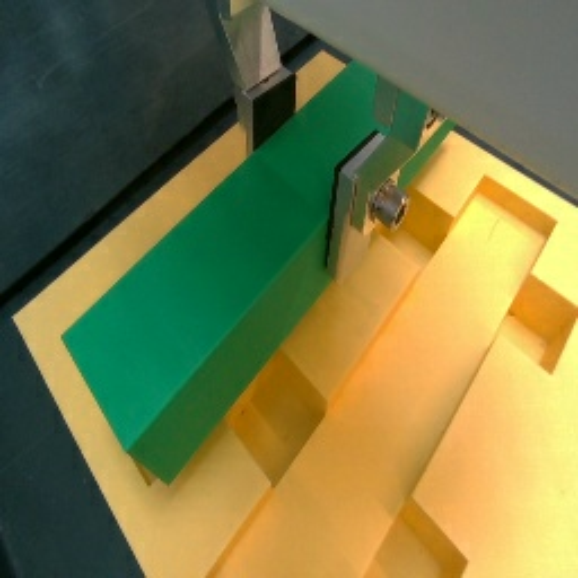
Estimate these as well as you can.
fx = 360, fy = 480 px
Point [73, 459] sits 193 mm from the camera.
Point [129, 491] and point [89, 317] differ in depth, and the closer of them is point [89, 317].
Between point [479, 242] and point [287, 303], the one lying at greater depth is point [479, 242].
